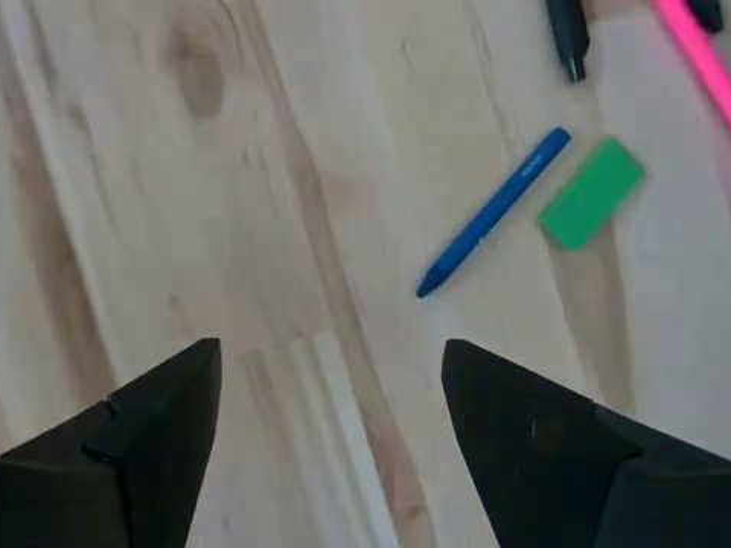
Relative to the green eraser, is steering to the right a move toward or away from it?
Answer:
Toward.
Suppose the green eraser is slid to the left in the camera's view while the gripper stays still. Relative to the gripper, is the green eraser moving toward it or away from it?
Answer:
Toward it.
